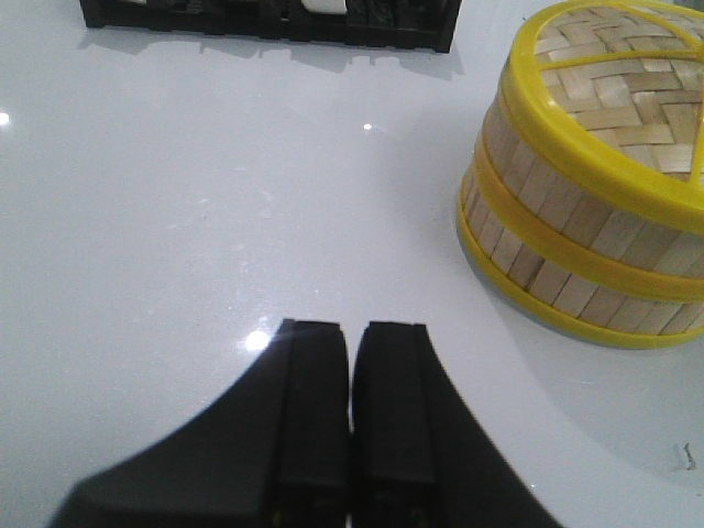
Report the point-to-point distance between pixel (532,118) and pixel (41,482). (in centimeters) 33.1 centimetres
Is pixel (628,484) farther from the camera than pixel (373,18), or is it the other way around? Pixel (373,18)
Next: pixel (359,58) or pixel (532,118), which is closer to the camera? Pixel (532,118)
